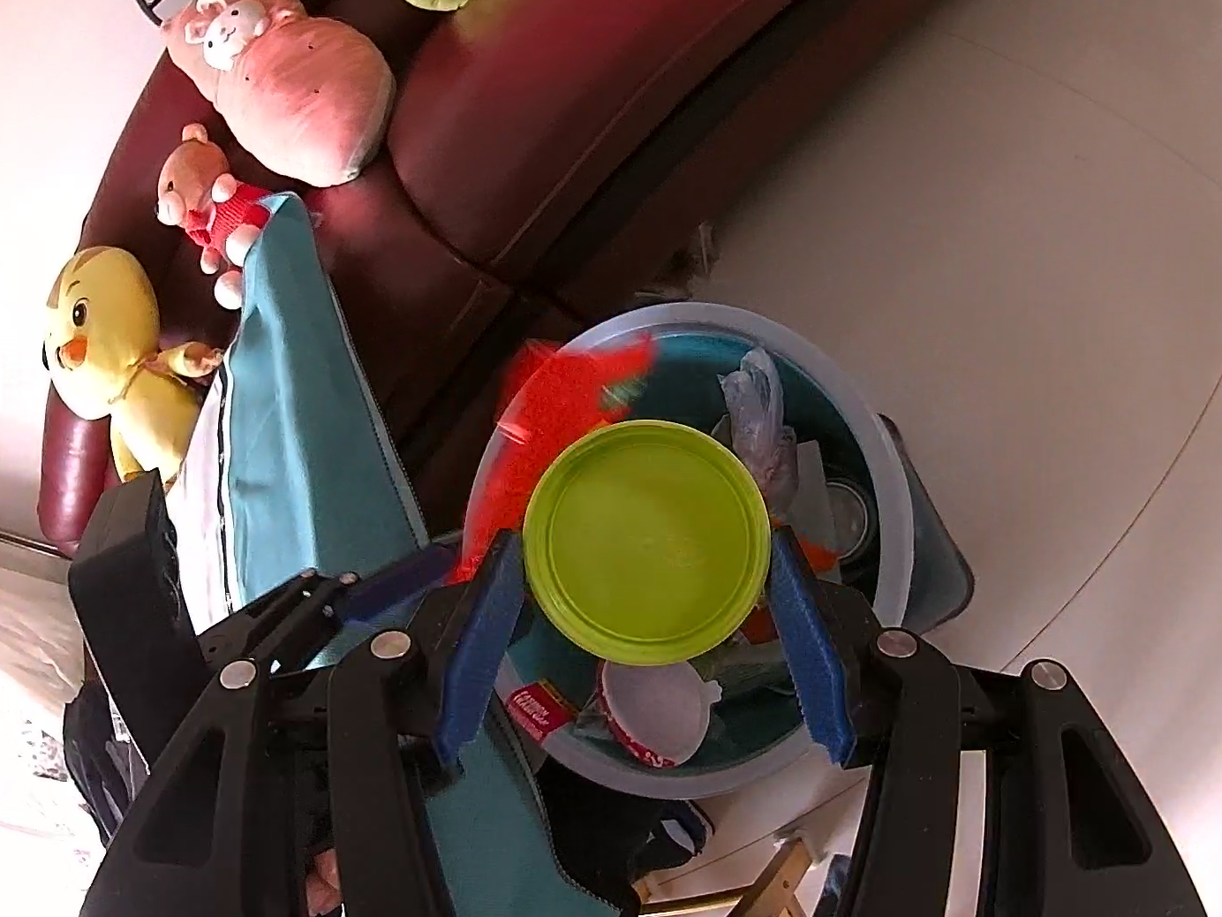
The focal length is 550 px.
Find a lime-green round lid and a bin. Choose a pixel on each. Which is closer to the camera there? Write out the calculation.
Lime-green round lid: pixel (650, 543), depth ≈ 12.5 cm
Bin: pixel (884, 473), depth ≈ 18.6 cm
Depths: 12.5 < 18.6
Closer: lime-green round lid
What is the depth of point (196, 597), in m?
0.44
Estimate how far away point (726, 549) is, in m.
0.12
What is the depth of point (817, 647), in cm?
8.2
